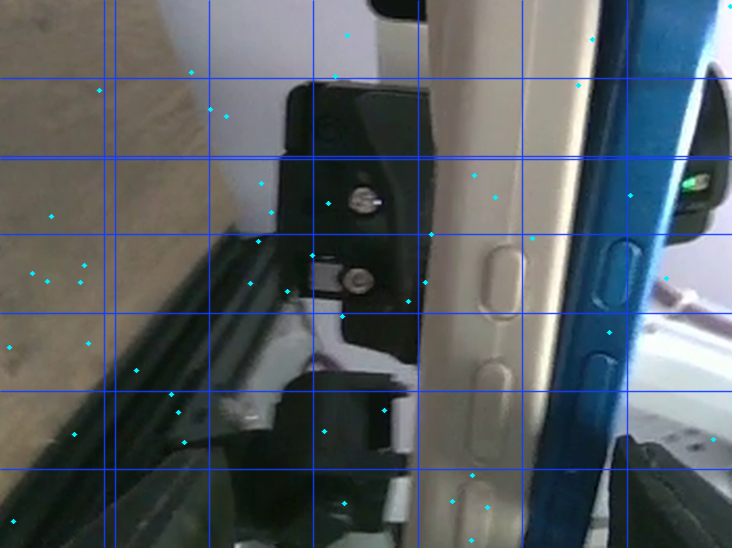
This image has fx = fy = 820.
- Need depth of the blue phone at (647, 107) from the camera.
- 6.9 cm
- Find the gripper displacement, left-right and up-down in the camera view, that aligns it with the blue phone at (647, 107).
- Right 1.9 cm / up 4.9 cm
